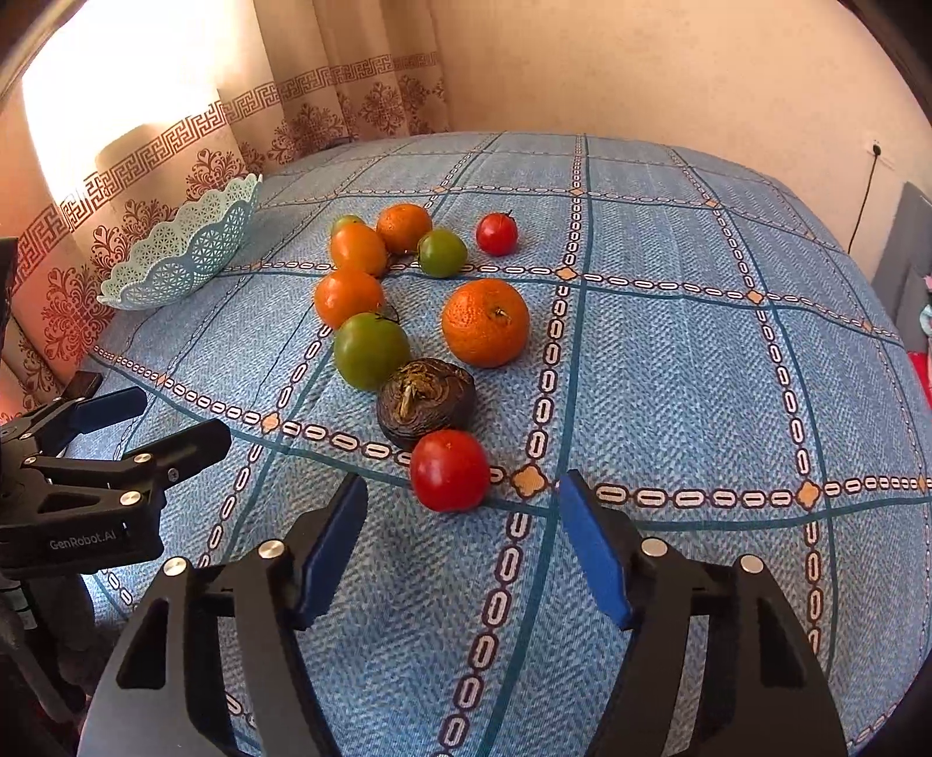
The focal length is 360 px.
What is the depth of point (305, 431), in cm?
15.7
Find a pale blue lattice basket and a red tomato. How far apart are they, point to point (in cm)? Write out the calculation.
Pale blue lattice basket: pixel (211, 229), depth ≈ 21.8 cm
Red tomato: pixel (448, 471), depth ≈ 11.3 cm
Offset in the image plane ≈ 25.0 cm
Depth offset = 21.8 − 11.3 = 10.5 cm
Total distance = √(offset in the image plane² + depth offset²) = √(25.0² + 10.5²) = 27.1 cm
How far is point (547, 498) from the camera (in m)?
0.125
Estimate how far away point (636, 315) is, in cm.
17.4
